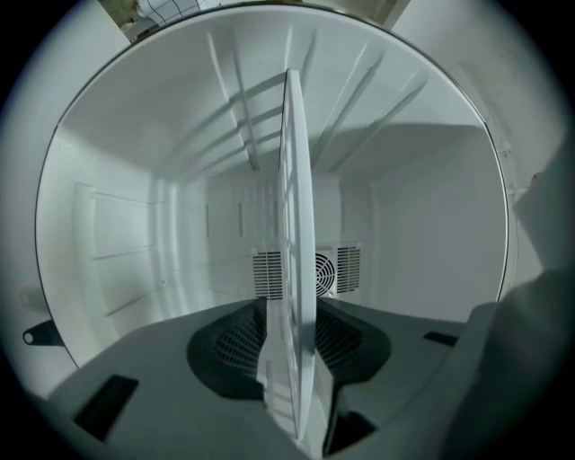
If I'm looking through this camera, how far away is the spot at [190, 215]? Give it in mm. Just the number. 214
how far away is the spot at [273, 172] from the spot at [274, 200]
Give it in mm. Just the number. 48
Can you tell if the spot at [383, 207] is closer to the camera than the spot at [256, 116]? no
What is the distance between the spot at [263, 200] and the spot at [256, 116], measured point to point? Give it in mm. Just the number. 139
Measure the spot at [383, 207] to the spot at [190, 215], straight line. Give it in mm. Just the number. 350
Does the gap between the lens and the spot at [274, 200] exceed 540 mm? no
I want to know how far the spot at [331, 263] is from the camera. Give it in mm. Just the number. 232
